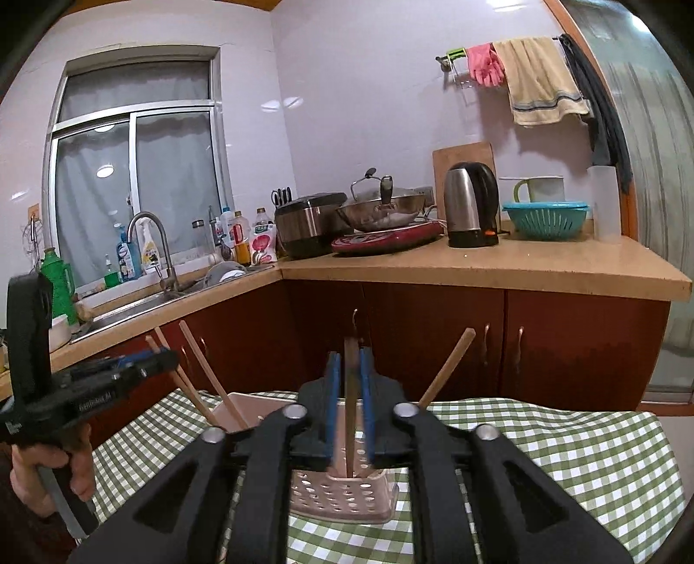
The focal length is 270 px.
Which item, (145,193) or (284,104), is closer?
(145,193)

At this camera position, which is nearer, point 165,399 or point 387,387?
point 387,387

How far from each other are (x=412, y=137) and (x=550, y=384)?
1.055 meters

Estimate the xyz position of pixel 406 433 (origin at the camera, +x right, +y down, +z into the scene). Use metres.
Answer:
(0.016, 0.039, 0.066)

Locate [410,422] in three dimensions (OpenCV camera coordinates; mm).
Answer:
(17, 36, 66)

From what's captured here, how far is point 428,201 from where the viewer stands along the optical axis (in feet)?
3.425

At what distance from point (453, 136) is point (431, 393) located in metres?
1.053

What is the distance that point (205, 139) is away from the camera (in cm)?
131.4

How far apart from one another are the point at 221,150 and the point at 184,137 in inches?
12.31

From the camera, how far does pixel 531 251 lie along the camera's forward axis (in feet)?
1.645

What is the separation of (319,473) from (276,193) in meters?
1.199

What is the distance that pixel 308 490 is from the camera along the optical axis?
0.212 m

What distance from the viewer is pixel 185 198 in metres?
1.277

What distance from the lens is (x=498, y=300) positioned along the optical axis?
0.455m

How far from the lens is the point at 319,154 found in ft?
4.532

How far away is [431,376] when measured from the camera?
62.2 cm

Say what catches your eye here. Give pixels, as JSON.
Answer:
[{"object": "dark brown chopstick", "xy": [350, 399]}]

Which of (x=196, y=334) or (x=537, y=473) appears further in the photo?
(x=196, y=334)
